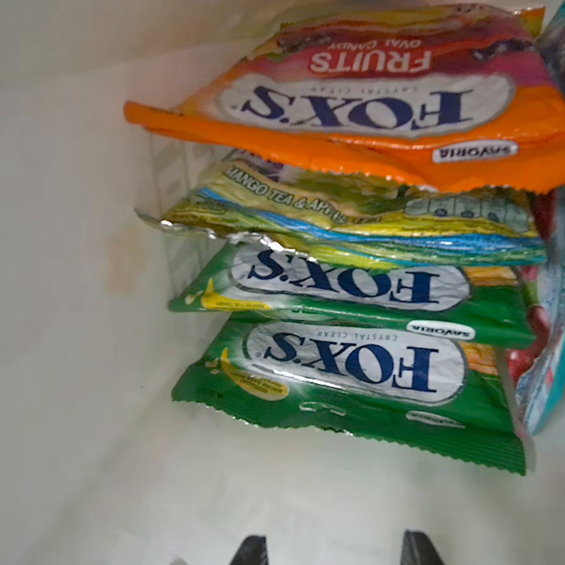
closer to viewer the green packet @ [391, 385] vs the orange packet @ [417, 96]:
The orange packet.
